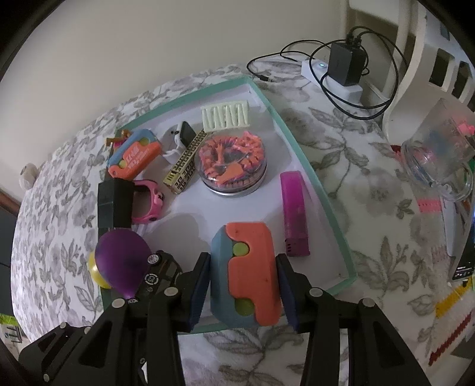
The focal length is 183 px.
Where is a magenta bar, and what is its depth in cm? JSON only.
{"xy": [294, 214], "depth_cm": 15.7}
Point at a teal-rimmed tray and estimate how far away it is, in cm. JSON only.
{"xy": [297, 150], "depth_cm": 16.4}
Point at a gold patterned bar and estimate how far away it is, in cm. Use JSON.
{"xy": [185, 166], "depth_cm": 18.3}
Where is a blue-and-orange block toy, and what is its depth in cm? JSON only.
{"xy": [247, 267], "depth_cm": 10.5}
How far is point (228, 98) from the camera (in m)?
0.25
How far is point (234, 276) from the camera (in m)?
0.10
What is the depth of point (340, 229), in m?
0.13
